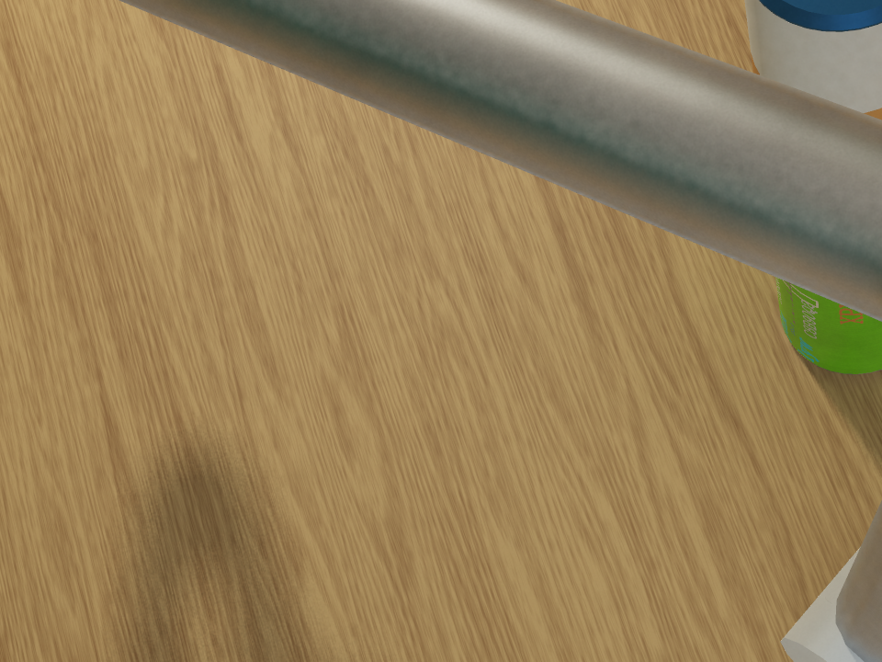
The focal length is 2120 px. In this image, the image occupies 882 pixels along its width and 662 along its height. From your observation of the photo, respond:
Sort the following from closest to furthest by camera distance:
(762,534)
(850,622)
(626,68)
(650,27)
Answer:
1. (626,68)
2. (850,622)
3. (762,534)
4. (650,27)

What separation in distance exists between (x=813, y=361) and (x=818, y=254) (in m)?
0.567

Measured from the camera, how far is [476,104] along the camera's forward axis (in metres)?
0.551

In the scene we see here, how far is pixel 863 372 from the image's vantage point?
1052 mm

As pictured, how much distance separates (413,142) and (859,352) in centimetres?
28.0

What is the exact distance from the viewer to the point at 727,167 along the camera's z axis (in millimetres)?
510

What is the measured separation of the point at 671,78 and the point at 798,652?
402 millimetres

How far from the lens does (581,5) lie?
1.178 meters

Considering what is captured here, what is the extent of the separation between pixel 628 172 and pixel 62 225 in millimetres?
707

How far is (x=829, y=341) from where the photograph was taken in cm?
102.3

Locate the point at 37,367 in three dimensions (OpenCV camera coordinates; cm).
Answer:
(-21.9, 2.0, 115.1)

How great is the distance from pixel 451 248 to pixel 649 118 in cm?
61.1

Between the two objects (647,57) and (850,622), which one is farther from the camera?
(850,622)

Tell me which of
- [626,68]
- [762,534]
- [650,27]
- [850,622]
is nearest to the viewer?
[626,68]

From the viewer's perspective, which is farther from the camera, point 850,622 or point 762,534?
point 762,534

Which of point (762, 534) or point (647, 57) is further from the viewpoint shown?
point (762, 534)

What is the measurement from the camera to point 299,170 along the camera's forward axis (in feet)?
3.837

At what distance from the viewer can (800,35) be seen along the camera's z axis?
2.549ft

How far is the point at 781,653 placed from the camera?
39.73 inches

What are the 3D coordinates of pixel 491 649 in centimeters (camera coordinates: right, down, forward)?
(2.5, 15.6, 103.8)

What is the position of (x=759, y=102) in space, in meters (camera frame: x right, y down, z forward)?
(0.077, -0.055, 0.514)

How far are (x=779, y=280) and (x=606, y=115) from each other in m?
0.500

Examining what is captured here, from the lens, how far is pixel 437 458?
3.557 ft
